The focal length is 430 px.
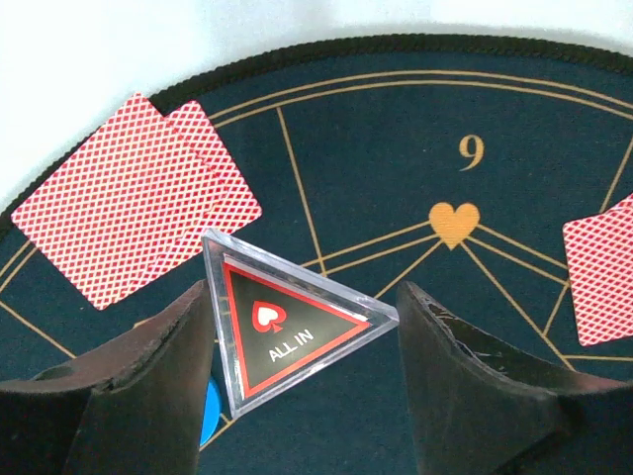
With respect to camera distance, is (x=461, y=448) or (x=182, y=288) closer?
(x=461, y=448)

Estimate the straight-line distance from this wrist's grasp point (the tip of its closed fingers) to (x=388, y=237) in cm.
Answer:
6.7

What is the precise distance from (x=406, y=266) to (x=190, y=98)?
0.423ft

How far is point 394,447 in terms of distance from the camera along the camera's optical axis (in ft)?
0.703

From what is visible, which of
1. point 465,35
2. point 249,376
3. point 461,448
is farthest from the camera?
point 465,35

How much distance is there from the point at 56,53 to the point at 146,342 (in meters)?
0.178

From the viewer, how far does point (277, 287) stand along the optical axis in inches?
5.51

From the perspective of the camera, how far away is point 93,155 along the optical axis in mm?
201

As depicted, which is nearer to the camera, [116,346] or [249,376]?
[116,346]

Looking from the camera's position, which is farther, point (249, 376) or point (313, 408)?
point (313, 408)

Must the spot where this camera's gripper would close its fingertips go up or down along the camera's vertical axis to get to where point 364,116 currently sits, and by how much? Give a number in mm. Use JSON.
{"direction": "up", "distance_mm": 74}

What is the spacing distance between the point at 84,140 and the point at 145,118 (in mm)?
33

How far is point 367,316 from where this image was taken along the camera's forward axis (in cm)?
14.4

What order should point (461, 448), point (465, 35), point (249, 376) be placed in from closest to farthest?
point (461, 448)
point (249, 376)
point (465, 35)

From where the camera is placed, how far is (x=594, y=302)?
204mm

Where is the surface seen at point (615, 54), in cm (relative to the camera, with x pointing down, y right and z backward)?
(-8.3, 13.6, -19.2)

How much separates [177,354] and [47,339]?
166 millimetres

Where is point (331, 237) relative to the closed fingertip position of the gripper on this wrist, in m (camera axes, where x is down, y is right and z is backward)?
(-0.018, 0.009, -0.054)

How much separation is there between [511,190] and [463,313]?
0.063 meters

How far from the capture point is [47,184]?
0.202 meters

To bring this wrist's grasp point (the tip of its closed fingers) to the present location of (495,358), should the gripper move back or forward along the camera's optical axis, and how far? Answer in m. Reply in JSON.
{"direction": "back", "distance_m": 0.070}

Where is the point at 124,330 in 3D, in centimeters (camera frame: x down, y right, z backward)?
(4.6, -9.5, -21.0)

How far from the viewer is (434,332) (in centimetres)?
9.5

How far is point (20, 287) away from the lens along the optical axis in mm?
209

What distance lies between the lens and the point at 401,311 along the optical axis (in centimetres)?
13.0

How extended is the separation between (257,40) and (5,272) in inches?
6.57

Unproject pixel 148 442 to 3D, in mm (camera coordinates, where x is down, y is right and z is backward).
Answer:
(34, -28, -71)
